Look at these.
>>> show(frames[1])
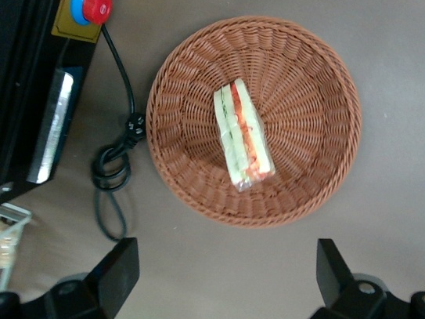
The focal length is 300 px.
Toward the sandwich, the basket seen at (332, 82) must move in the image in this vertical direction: down.
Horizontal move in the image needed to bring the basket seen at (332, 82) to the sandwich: left.
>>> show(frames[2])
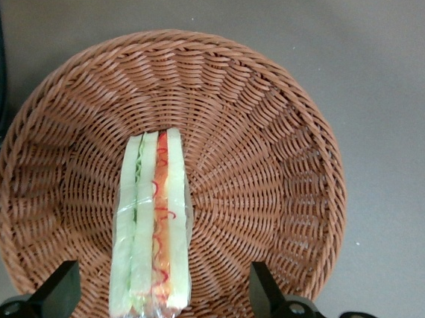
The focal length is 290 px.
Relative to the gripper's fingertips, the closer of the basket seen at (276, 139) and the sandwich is the sandwich.
